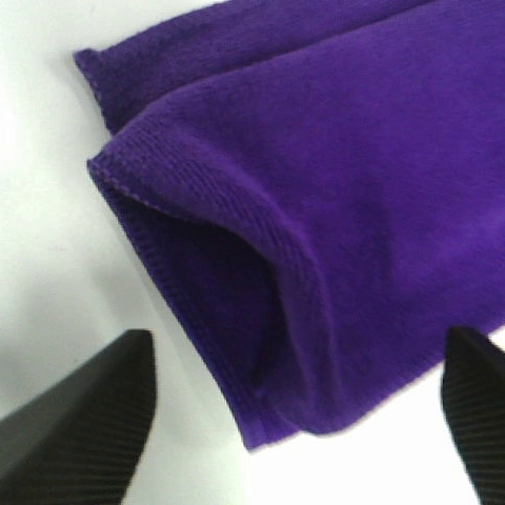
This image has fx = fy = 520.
How close are the fingertips to the cloth at pixel (337,181), distance-wise? [centimetres] Digits only.
5.5
